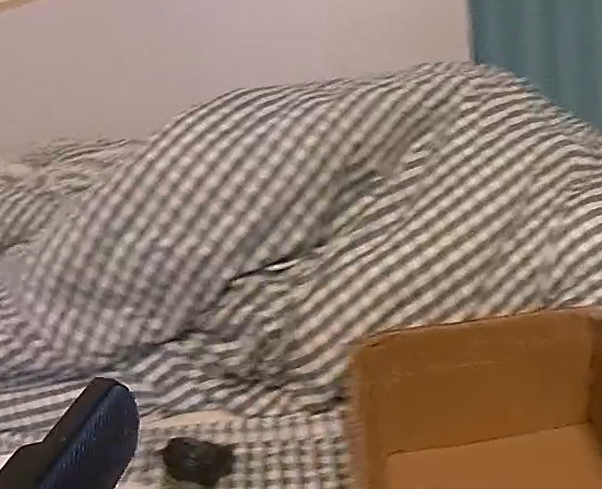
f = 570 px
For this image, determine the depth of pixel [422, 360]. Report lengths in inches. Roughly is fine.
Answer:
roughly 19 in
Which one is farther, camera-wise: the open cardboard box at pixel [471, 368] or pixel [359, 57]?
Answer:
pixel [359, 57]
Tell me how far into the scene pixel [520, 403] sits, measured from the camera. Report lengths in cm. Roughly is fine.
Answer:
roughly 49 cm
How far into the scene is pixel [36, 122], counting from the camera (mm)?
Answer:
roughly 1410 mm
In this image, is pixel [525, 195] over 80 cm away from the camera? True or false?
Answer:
false
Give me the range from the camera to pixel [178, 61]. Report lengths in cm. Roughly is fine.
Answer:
roughly 135 cm
